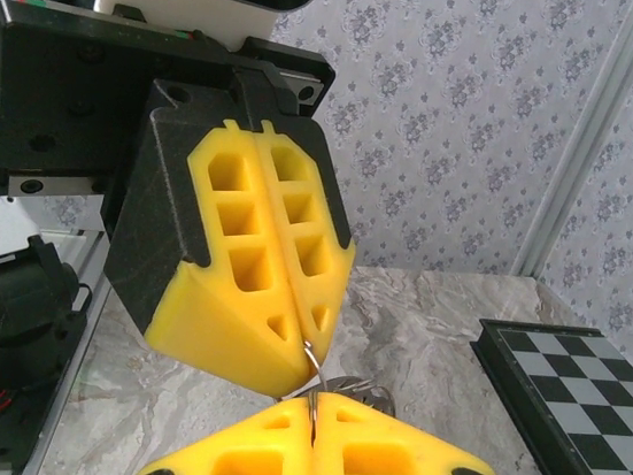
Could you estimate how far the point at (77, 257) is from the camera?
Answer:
633 mm
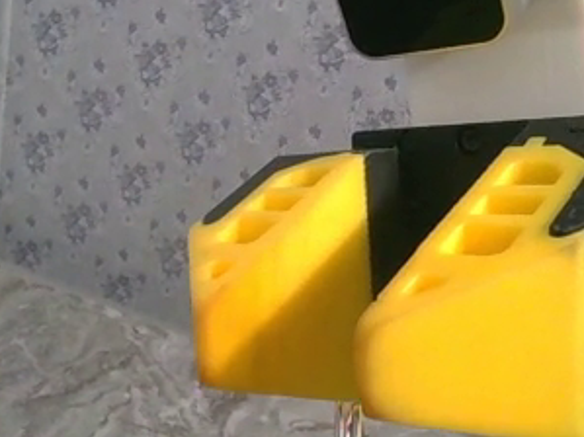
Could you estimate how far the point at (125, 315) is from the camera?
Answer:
752 mm
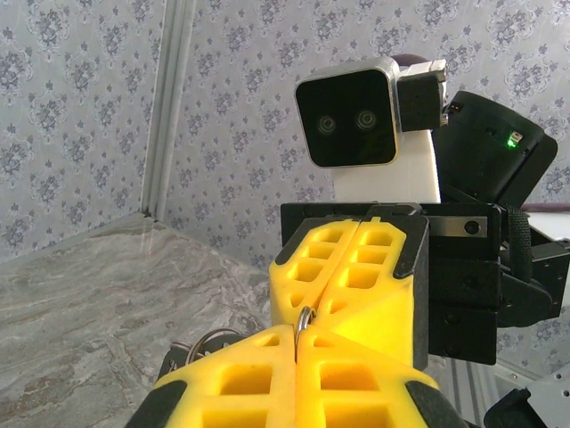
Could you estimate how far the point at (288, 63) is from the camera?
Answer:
680 mm
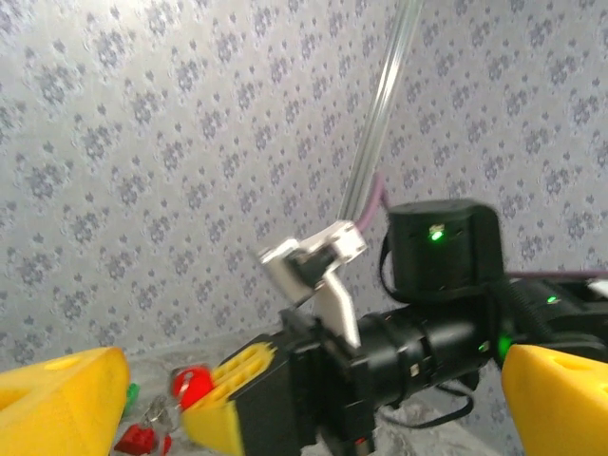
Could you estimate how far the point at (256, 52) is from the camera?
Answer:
671 mm
